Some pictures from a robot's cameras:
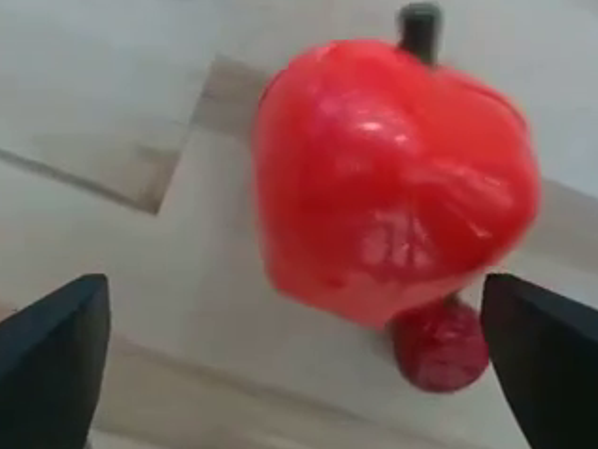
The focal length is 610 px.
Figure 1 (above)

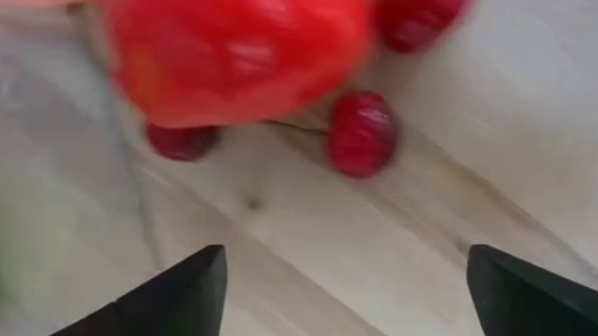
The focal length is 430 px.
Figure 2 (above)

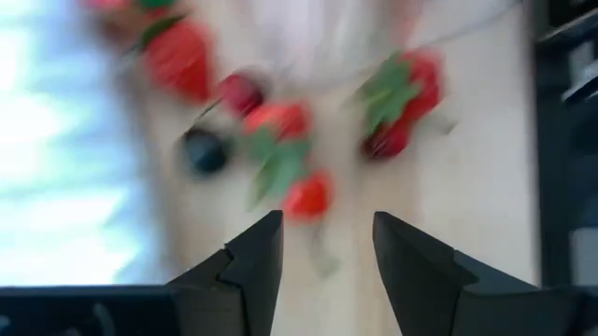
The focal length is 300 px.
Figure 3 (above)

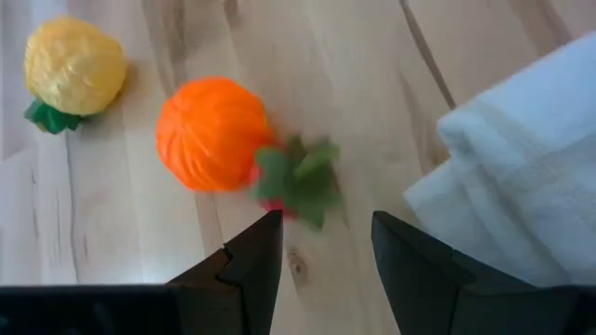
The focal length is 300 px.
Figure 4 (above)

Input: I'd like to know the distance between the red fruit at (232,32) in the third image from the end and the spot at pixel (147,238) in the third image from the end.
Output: 0.096 metres
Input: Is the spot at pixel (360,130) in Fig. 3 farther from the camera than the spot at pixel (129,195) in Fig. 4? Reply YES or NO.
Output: NO
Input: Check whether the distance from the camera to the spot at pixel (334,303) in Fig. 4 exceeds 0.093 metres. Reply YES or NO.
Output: YES
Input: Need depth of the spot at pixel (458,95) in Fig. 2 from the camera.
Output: 0.118 metres
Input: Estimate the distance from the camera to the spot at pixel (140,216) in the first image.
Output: 0.153 metres
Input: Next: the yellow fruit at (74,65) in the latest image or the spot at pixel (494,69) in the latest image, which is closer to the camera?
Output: The spot at pixel (494,69) in the latest image
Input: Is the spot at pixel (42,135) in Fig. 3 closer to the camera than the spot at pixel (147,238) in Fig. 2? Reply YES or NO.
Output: YES
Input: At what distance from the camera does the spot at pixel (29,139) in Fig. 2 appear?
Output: 0.150 metres
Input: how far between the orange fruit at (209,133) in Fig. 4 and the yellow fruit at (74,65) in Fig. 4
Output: 0.105 metres
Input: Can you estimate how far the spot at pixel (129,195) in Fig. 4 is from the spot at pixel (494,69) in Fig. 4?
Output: 0.196 metres
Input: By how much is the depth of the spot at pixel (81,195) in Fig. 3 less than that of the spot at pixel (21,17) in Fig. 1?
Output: 0.021 metres
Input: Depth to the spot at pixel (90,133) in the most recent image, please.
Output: 0.203 metres
